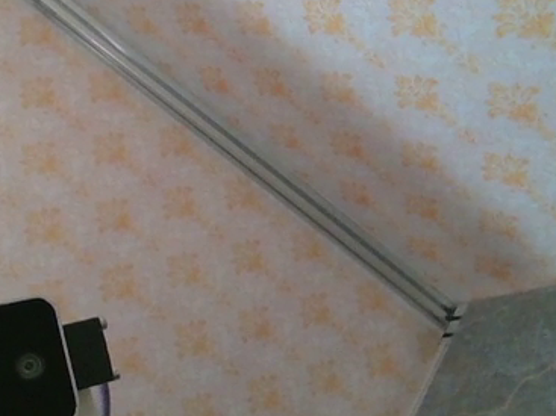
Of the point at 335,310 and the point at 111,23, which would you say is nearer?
the point at 111,23

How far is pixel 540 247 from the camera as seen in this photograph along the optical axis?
715mm

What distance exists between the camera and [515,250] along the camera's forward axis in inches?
29.26

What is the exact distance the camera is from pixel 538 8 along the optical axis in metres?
0.494

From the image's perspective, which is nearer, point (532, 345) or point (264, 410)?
point (532, 345)

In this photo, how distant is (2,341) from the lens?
0.552 feet

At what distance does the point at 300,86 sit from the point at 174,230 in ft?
0.849

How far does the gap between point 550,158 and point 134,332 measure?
51.4 centimetres

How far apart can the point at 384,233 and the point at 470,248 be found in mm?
125

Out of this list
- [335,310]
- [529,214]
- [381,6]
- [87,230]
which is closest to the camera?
[381,6]

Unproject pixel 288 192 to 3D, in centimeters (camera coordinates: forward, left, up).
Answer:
(86.6, -1.4, 2.1)

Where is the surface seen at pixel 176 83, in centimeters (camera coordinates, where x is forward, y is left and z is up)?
(83.6, 14.5, 17.6)

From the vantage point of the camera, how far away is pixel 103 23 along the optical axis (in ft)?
2.680

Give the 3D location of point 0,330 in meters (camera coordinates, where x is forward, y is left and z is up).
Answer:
(0.169, 0.084, -0.037)

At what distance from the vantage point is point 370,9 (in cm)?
57.6

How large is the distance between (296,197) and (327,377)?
26.0cm

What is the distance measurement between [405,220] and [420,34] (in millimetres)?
305

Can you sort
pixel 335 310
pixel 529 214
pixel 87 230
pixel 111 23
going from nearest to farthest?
pixel 529 214 < pixel 87 230 < pixel 111 23 < pixel 335 310

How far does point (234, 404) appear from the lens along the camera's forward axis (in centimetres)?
77.5

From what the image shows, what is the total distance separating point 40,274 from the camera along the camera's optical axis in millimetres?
721

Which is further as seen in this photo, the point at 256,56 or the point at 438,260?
the point at 438,260

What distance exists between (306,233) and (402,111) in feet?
0.919

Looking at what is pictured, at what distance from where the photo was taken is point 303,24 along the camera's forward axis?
634 millimetres
